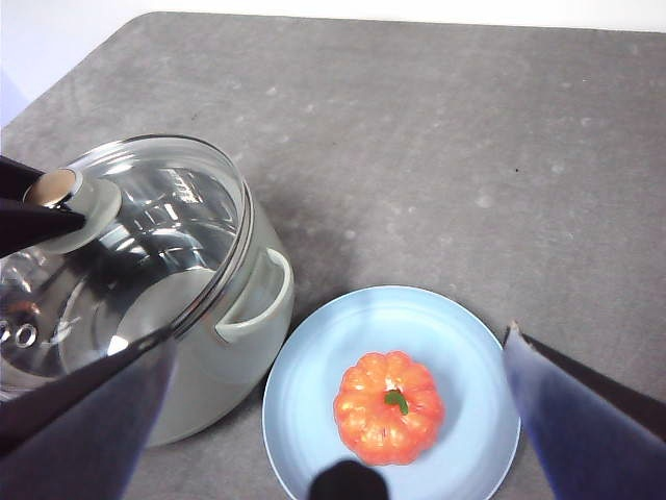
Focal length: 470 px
> Estimate, in the real 3D scene, the distance from the spot at pixel (434, 166) to the spot at pixel (97, 91). [centimetres] Answer in a sentence.
The spot at pixel (434, 166) and the spot at pixel (97, 91) are 59.0 centimetres apart.
> Out of the spot at pixel (434, 166) and the spot at pixel (75, 261), which one is the farther away? Answer in a sentence.
Of the spot at pixel (434, 166) and the spot at pixel (75, 261), the more distant from the viewpoint is the spot at pixel (434, 166).
> Estimate how far from the lens the spot at pixel (433, 160) is. [centimetres] Answer in a sentence.
The spot at pixel (433, 160) is at a depth of 54.2 centimetres.
> Camera-to-spot at pixel (97, 91) range? [centimetres] Answer in a sentence.
The camera is separated from the spot at pixel (97, 91) by 78.1 centimetres.
> How far do you reckon the spot at pixel (75, 261) is from the spot at pixel (588, 466)? [centimetres] Answer in a sentence.
The spot at pixel (588, 466) lies at a distance from the spot at pixel (75, 261) of about 45.7 centimetres.
> What's the depth to the spot at pixel (573, 411)? [centimetres] Answer in a sentence.
From the lens, the spot at pixel (573, 411) is about 9.9 centimetres away.
> Which one is farther, camera-wise: the spot at pixel (237, 448) or the spot at pixel (588, 466)? Answer in a sentence.
Looking at the spot at pixel (237, 448) and the spot at pixel (588, 466), the one further back is the spot at pixel (237, 448).
